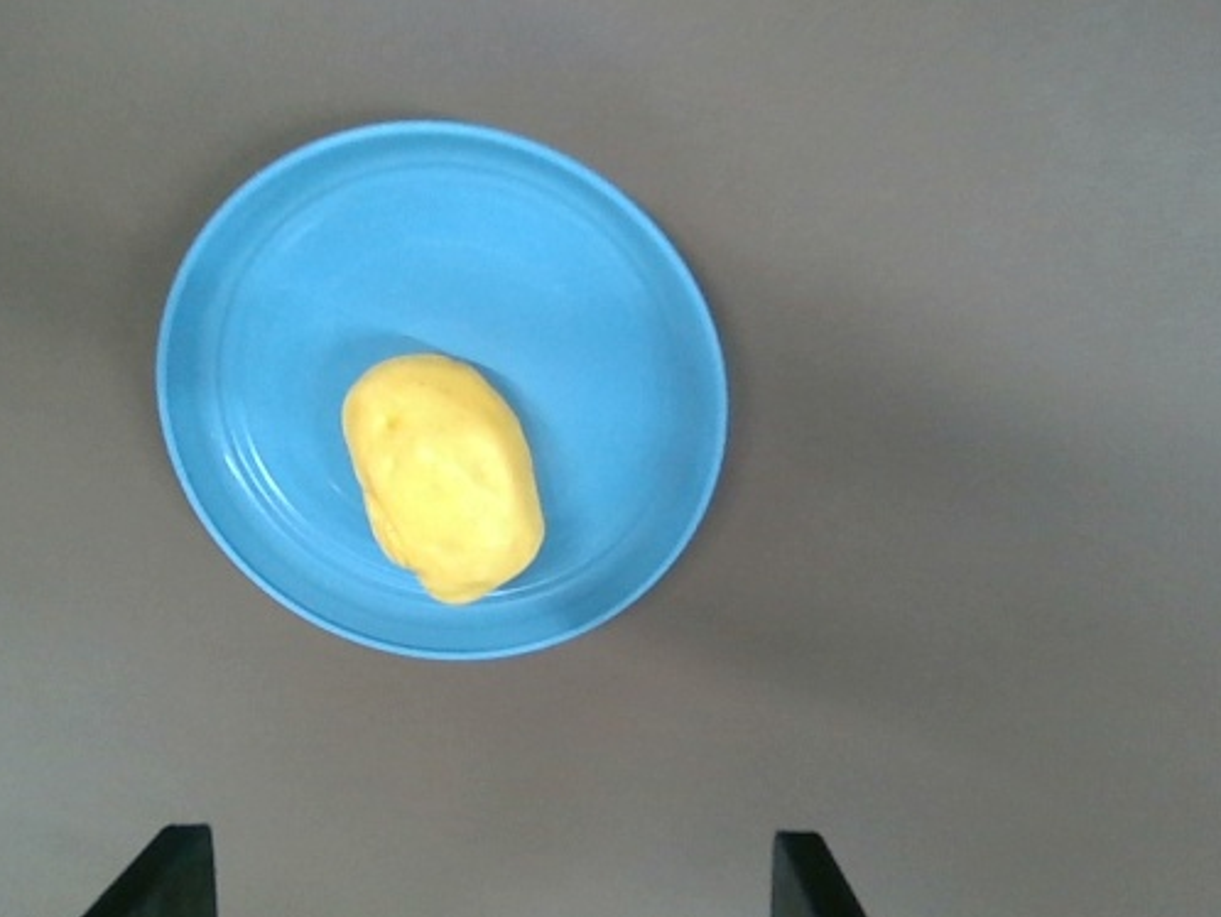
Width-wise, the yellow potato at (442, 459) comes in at 6 cm.
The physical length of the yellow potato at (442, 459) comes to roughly 8 cm.
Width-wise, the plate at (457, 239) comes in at 20 cm.
